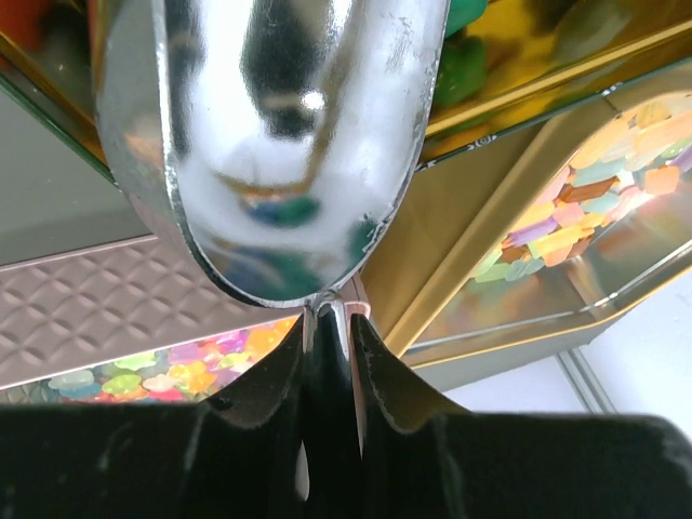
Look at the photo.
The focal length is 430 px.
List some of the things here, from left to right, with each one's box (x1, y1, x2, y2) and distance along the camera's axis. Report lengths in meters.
gummy candy: [49, 370, 94, 390]; 0.231 m
gummy candy: [58, 384, 102, 400]; 0.248 m
gummy candy: [90, 391, 115, 403]; 0.259 m
gummy candy: [103, 374, 142, 396]; 0.253 m
gummy candy: [114, 352, 157, 371]; 0.238 m
gummy candy: [115, 386, 149, 402]; 0.271 m
gummy candy: [142, 374, 177, 392]; 0.269 m
gummy candy: [148, 389, 183, 401]; 0.289 m
gummy candy: [168, 361, 207, 383]; 0.267 m
gummy candy: [169, 343, 204, 364]; 0.249 m
gummy candy: [182, 373, 216, 394]; 0.285 m
gummy candy: [214, 352, 250, 370]; 0.271 m
gummy candy: [214, 370, 240, 389]; 0.291 m
gummy candy: [245, 330, 283, 361]; 0.258 m
green candy: [661, 136, 692, 159]; 0.217 m

